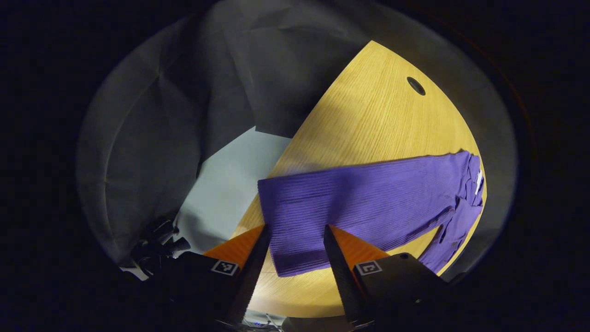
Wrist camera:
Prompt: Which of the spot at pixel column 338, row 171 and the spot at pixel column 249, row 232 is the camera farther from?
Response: My answer is the spot at pixel column 338, row 171.

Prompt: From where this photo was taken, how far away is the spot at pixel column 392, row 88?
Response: The spot at pixel column 392, row 88 sits about 15.9 centimeters away.

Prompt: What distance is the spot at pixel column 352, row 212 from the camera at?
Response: I'd estimate 14.3 centimeters.

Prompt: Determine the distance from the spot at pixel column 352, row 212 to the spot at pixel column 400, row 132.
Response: About 13.8 centimeters.

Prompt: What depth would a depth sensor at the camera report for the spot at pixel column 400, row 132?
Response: Around 15.7 centimeters.

